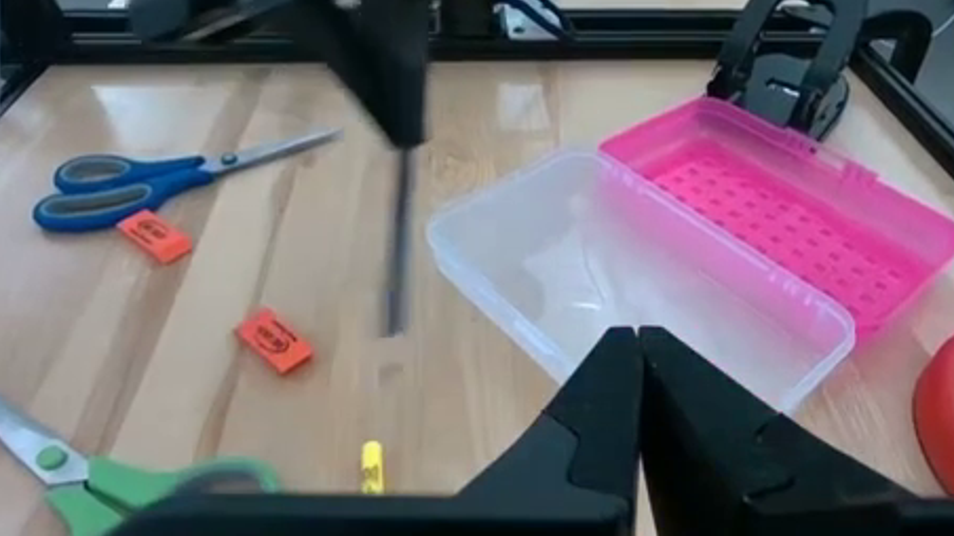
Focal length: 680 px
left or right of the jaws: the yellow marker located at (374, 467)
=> Left
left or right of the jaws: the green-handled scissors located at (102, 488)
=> Left
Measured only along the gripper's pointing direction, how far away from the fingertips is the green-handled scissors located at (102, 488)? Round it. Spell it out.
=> Thirteen centimetres
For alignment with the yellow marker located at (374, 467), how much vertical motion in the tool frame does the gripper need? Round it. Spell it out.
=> Fifteen centimetres down
